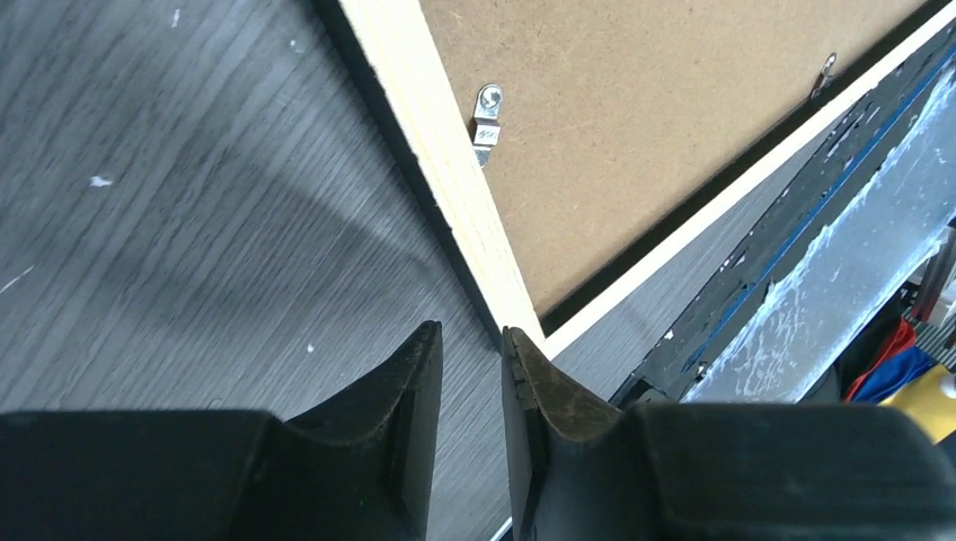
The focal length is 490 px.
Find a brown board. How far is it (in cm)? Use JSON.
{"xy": [648, 83], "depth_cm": 16.2}
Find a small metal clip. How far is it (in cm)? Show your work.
Location: (489, 96)
Edges: (484, 166), (489, 84)
Size in pixels = √((489 − 484)² + (166 − 84)²) = 82 px
Real size ≈ 2.2 cm
Distance from the camera = focal length × real size / size in pixels = 490 × 2.2 / 82 = 13.1 cm
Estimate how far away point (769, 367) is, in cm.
49.8
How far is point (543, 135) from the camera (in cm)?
14.6
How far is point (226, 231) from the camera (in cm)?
11.9
